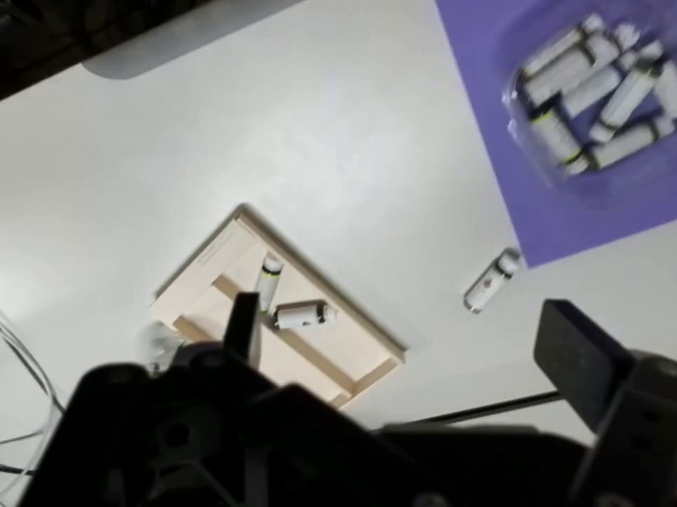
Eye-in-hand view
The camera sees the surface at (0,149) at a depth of 22.8 inches.
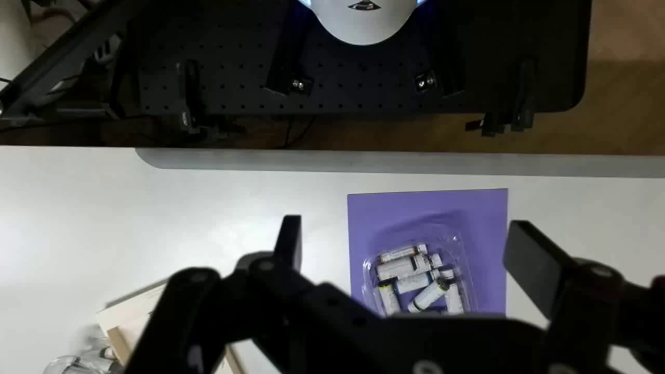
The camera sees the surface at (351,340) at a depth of 3.1 inches.
